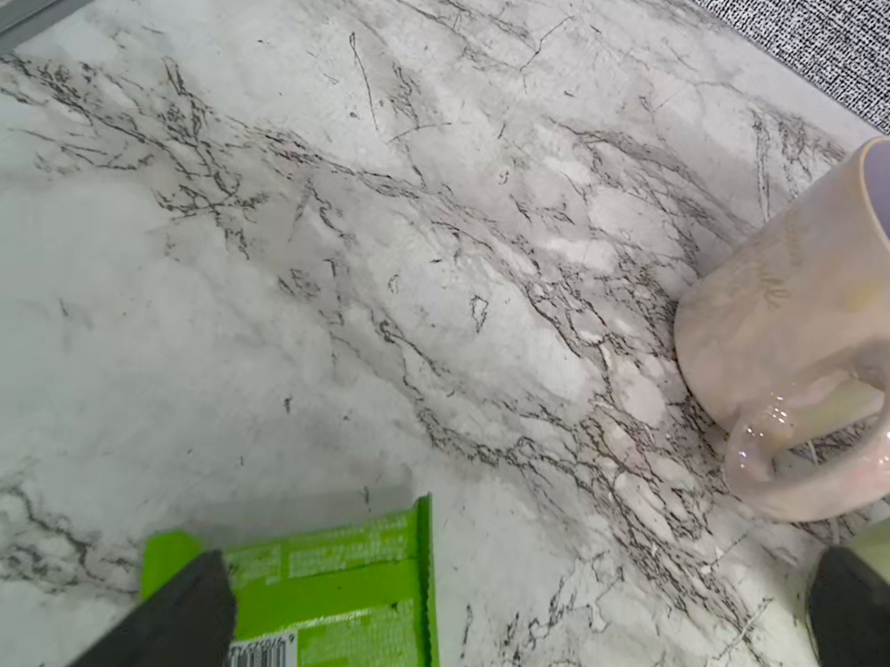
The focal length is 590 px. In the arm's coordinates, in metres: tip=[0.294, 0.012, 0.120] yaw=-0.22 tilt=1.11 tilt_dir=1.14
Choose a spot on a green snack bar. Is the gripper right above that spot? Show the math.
Green snack bar: pixel (324, 611)
Where the gripper would land: (375, 636)
Offset right in the image ~ -0.016 m
Offset up in the image ~ 0.006 m
Image right, in the arm's axes = (cos(yaw), sin(yaw)) = (cos(-0.22), sin(-0.22)) = (0.976, -0.218)
Image up, in the arm's axes = (-sin(yaw), cos(yaw)) = (0.218, 0.976)
Move = offset right * image right + offset up * image up = -0.016 * (0.976, -0.218) + 0.006 * (0.218, 0.976) = (-0.014, 0.009) m
Target = tip + move = (0.294, 0.012) + (-0.014, 0.009) = (0.280, 0.021) m
Length of the move = sqrt((-0.014)**2 + 0.009**2) = 0.017 m
Lined up (within 0.02 m)? 0.017 < 0.02, so yes
